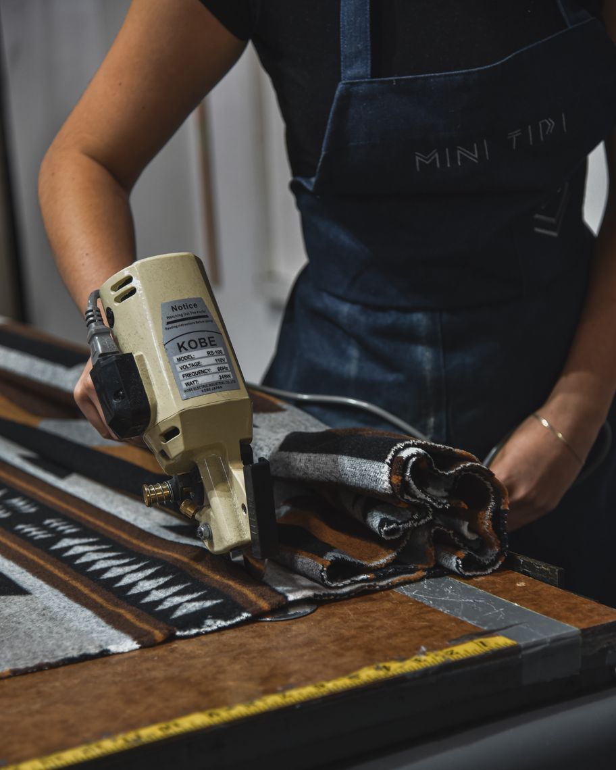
Measured from the camera, the farther of the gold bangle bracelet and the electric fabric cutter is the gold bangle bracelet.
When the folded fabric stack and the point at (327, 277) are compared by distance to the camera, the closer is the folded fabric stack.
The point at (194, 41) appears at a camera distance of 1176 mm.
